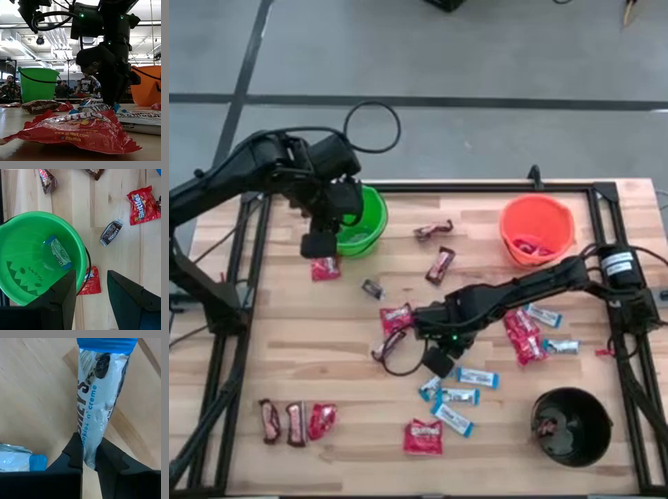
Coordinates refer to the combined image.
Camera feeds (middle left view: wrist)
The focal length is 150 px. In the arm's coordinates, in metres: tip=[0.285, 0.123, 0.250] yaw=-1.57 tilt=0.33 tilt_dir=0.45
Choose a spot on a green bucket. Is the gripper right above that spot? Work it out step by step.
Green bucket: at (13, 240)
Going straight down, the gripper lands at: (99, 252)
Error right in the picture ≈ -0.162 m
Error up in the picture ≈ 0.031 m
Picture right, in the arm's axes = (cos(yaw), sin(yaw)) = (cos(-1.57), sin(-1.57)) = (0.001, -1.000)
Picture up, in the arm's axes = (-sin(yaw), cos(yaw)) = (1.000, 0.001)
Move = error right · picture right + error up · picture up = -0.162 · (0.001, -1.000) + 0.031 · (1.000, 0.001) = (0.031, 0.162) m
Goal = tip + move = (0.285, 0.123) + (0.031, 0.162) = (0.316, 0.285) m
Distance to move = √(0.031² + 0.162²) = 0.165 m
Lined up (within 0.02 m)? 0.165 ≥ 0.02, so no
